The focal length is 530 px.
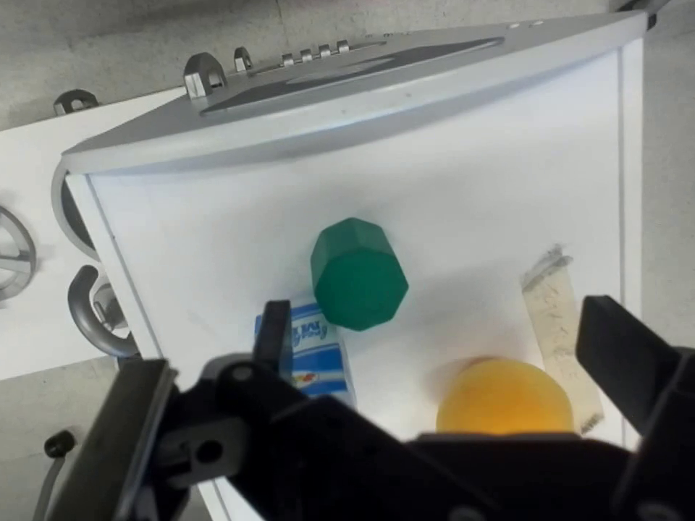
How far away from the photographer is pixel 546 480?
0.286 ft

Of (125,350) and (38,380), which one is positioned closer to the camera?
(125,350)

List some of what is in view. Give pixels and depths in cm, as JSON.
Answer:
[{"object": "block", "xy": [361, 289], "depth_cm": 22.4}]

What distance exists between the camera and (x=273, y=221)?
24.9 centimetres

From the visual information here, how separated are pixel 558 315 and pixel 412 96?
152 mm

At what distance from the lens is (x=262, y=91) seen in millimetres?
280

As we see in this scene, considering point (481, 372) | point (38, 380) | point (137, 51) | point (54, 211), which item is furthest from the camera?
point (38, 380)

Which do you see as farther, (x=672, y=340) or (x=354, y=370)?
(x=672, y=340)

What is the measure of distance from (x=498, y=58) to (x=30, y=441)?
4.697ft

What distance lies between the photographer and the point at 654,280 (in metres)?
1.313

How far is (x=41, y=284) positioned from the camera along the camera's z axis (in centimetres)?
63.3

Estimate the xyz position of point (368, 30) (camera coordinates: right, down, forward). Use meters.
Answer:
(0.039, -0.437, 1.005)

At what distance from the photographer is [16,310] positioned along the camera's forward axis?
0.641m

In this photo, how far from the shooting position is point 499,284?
0.271m

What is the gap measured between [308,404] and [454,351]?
202mm

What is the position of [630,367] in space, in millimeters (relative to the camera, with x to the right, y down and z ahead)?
(71, 27, 134)

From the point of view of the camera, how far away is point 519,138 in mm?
243

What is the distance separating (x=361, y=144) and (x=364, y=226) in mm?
37
